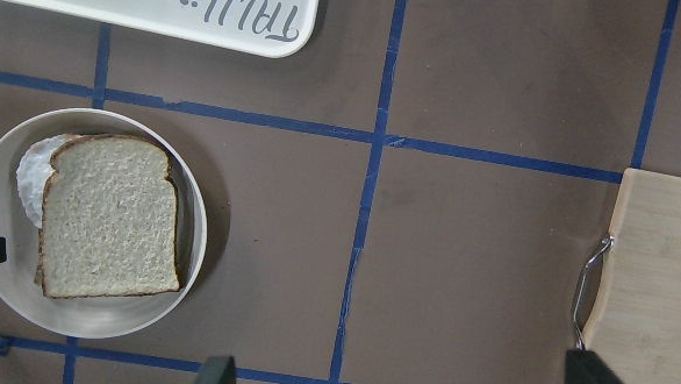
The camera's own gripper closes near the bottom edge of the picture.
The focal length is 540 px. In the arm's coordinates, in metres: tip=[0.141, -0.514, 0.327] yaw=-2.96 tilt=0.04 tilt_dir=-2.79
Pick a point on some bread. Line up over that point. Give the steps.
Bread: at (107, 234)
Going straight down, the gripper lands at: (358, 203)
Error right in the picture ≈ -0.210 m
Error up in the picture ≈ -0.016 m
Picture right, in the arm's axes = (cos(yaw), sin(yaw)) = (cos(-2.96), sin(-2.96)) = (-0.984, -0.181)
Picture up, in the arm's axes = (-sin(yaw), cos(yaw)) = (0.181, -0.984)
Move = error right × picture right + error up × picture up = -0.210 × (-0.984, -0.181) + (-0.016) × (0.181, -0.984) = (0.204, 0.054) m
New position = tip + move = (0.141, -0.514) + (0.204, 0.054) = (0.345, -0.460) m
Distance to move = √(0.204² + 0.054²) = 0.211 m
Lined up already (within 0.02 m)? 0.211 ≥ 0.02, so no
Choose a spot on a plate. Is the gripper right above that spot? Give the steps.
Plate: at (87, 318)
Going straight down, the gripper lands at: (358, 203)
Error right in the picture ≈ -0.244 m
Error up in the picture ≈ -0.098 m
Picture right, in the arm's axes = (cos(yaw), sin(yaw)) = (cos(-2.96), sin(-2.96)) = (-0.984, -0.181)
Picture up, in the arm's axes = (-sin(yaw), cos(yaw)) = (0.181, -0.984)
Move = error right × picture right + error up × picture up = -0.244 × (-0.984, -0.181) + (-0.098) × (0.181, -0.984) = (0.222, 0.141) m
New position = tip + move = (0.141, -0.514) + (0.222, 0.141) = (0.363, -0.373) m
Distance to move = √(0.222² + 0.141²) = 0.263 m
Lined up (within 0.02 m)? 0.263 ≥ 0.02, so no
